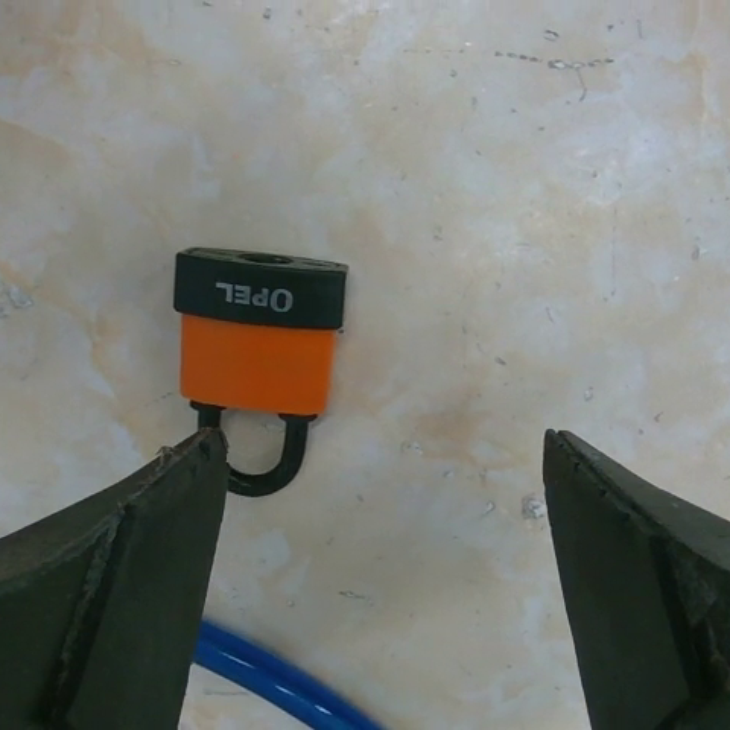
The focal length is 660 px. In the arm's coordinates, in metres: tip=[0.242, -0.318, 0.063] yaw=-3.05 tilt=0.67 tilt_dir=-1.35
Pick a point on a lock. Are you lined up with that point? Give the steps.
Lock: at (257, 300)
Where the gripper would land, going straight down: (401, 394)
Offset right in the picture ≈ -0.036 m
Offset up in the picture ≈ 0.031 m
Picture right, in the arm's axes = (cos(yaw), sin(yaw)) = (cos(-3.05), sin(-3.05)) = (-0.996, -0.091)
Picture up, in the arm's axes = (-sin(yaw), cos(yaw)) = (0.091, -0.996)
Move = offset right × picture right + offset up × picture up = -0.036 × (-0.996, -0.091) + 0.031 × (0.091, -0.996) = (0.039, -0.028) m
New position = tip + move = (0.242, -0.318) + (0.039, -0.028) = (0.281, -0.346) m
Distance to move = √(0.039² + (-0.028)²) = 0.048 m
Lined up (within 0.02 m)? 0.048 ≥ 0.02, so no
